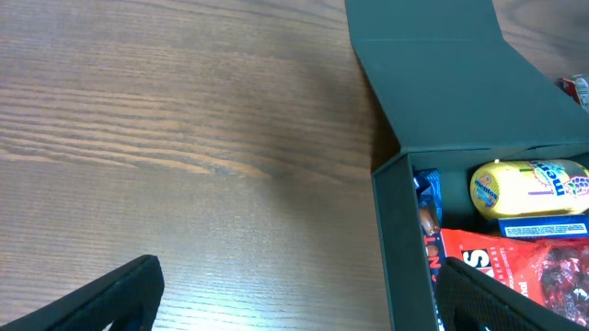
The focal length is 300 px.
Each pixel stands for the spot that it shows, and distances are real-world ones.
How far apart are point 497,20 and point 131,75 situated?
45.9cm

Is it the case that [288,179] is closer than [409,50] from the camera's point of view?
Yes

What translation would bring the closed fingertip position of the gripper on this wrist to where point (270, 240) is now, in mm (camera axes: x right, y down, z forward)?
(-26, 39, 199)

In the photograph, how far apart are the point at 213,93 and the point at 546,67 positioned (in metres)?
0.416

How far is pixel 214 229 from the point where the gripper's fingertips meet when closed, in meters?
0.214

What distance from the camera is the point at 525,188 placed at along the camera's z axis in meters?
0.270

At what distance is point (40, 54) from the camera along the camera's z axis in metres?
0.321

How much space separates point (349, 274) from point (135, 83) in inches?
11.86

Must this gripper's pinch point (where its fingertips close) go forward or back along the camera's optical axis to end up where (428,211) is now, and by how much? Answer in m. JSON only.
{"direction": "forward", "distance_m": 0.159}

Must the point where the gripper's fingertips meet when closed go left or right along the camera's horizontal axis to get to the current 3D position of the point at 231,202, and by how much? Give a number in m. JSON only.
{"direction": "left", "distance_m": 0.065}

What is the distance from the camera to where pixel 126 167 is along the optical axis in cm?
29.9

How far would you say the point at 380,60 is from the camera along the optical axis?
1.112ft

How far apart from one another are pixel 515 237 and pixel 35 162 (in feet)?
1.496

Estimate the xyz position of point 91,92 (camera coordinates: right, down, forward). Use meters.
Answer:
(-0.219, -0.079, 0.316)

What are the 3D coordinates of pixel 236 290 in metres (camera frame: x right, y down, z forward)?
(-0.058, 0.117, 0.280)

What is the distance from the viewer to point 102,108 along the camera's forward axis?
0.312 m

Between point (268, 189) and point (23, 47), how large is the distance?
309mm

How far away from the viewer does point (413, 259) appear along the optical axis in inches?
9.55

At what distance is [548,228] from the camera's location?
0.258m

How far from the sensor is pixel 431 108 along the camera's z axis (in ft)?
0.920

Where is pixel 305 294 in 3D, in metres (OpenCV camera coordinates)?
(0.007, 0.123, 0.285)

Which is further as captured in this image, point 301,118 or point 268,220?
point 301,118

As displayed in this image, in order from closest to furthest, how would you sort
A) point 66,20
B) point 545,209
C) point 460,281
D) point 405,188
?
point 460,281
point 405,188
point 545,209
point 66,20

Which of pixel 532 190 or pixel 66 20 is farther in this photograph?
pixel 66 20

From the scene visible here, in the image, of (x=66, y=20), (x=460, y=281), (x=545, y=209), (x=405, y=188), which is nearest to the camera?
(x=460, y=281)

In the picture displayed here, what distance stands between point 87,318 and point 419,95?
303mm

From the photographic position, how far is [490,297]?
0.069 metres
